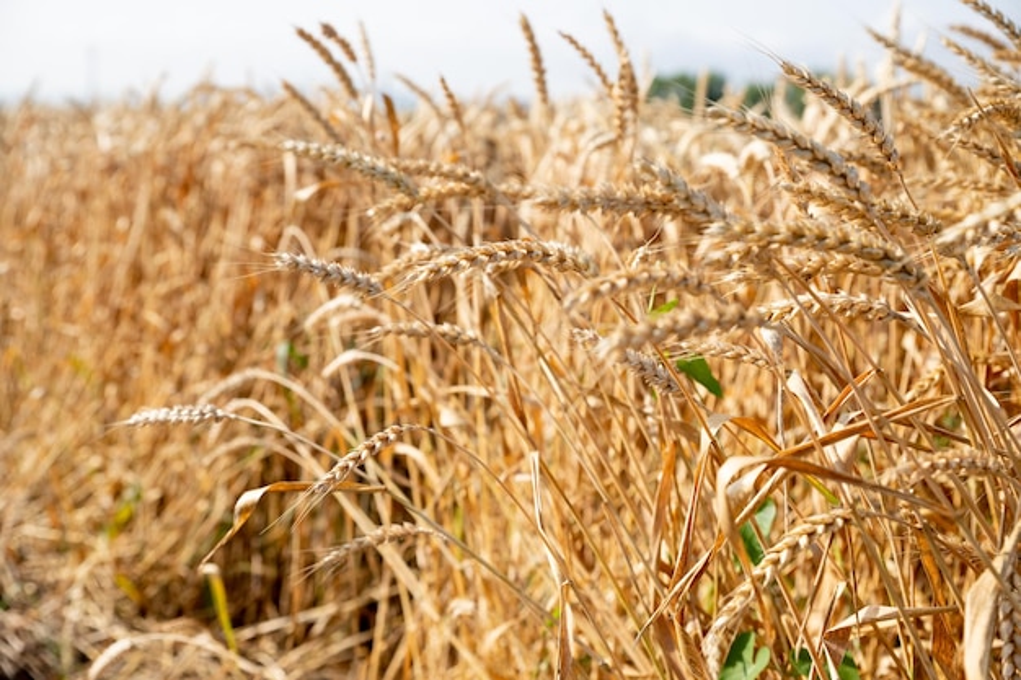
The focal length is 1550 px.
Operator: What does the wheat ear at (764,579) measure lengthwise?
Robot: 8.1 cm
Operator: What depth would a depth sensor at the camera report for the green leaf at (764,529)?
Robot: 84.5 cm
